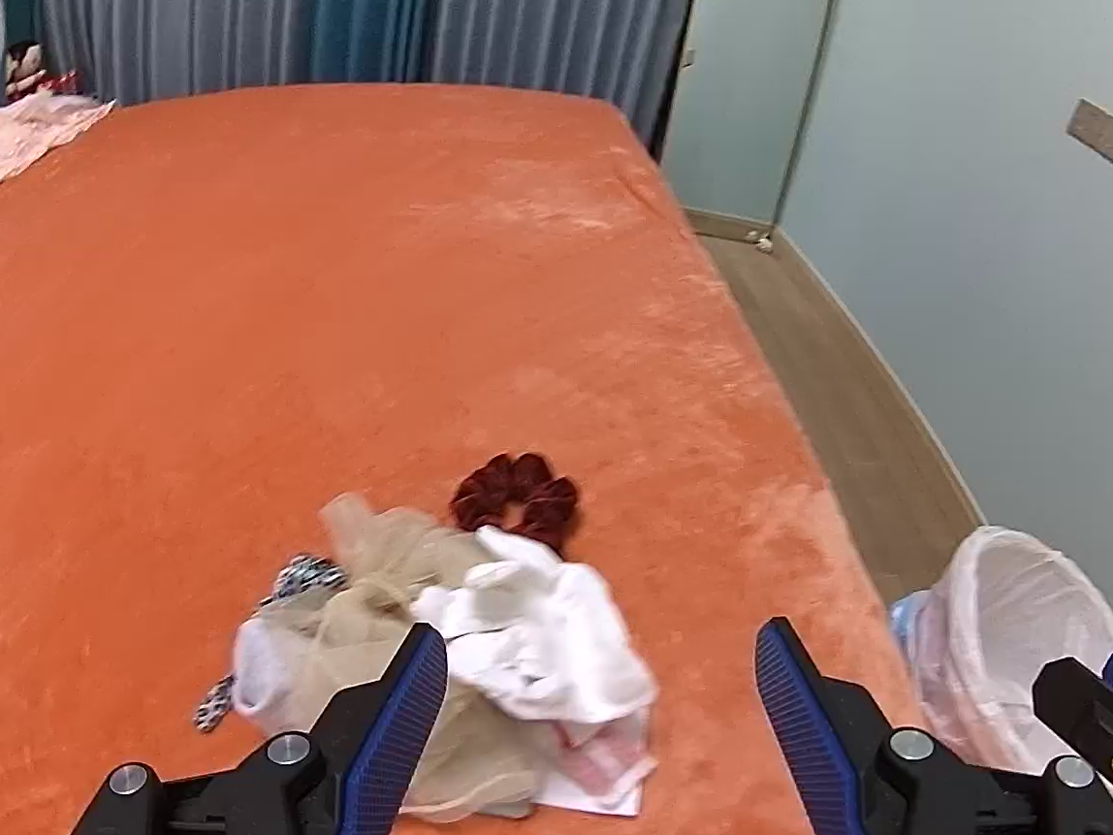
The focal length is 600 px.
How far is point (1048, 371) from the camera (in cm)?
95.4
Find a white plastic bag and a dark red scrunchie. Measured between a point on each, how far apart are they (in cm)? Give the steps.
White plastic bag: at (1012, 604), depth: about 46.8 cm
Dark red scrunchie: at (549, 503), depth: about 37.0 cm
Difference across the image: about 44.5 cm
Depth difference = 46.8 - 37.0 = 9.8 cm
Total distance = sqrt(difference across the image^2 + depth difference^2) = sqrt(44.5^2 + 9.8^2) = 45.6 cm
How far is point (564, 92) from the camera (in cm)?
167.9
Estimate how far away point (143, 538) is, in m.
0.307
